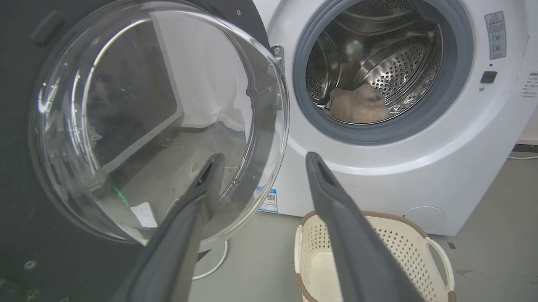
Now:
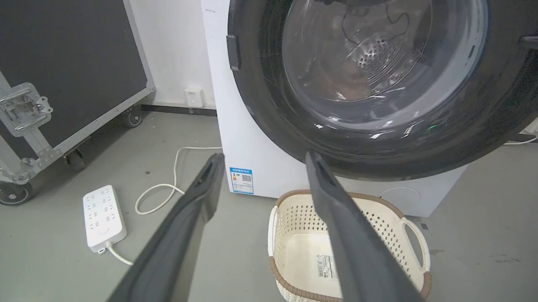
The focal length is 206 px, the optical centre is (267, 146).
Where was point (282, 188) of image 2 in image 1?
[306, 207]
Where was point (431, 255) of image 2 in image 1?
[457, 275]
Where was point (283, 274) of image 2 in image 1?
[310, 291]
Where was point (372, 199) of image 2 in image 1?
[395, 218]
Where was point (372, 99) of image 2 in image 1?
[389, 120]
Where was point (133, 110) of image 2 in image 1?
[165, 132]
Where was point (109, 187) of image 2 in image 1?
[147, 204]
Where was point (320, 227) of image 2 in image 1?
hidden
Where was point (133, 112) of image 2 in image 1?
[164, 134]
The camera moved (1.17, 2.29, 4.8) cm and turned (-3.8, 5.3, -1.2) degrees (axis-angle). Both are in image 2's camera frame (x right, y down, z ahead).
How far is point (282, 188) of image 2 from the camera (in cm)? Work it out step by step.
Match in image 1: (306, 207)
Lens distortion: small
With the camera's turn undone = (306, 207) rotated by (3.8, -5.3, 1.2) degrees = (285, 192)
Shift in y = 192 - 188 = 4 px, too small to triangulate
Depth by eye ~ 62.7 cm
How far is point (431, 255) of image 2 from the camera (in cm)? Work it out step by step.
Match in image 1: (457, 275)
Lens distortion: too large to triangulate
Depth by eye ~ 53.9 cm
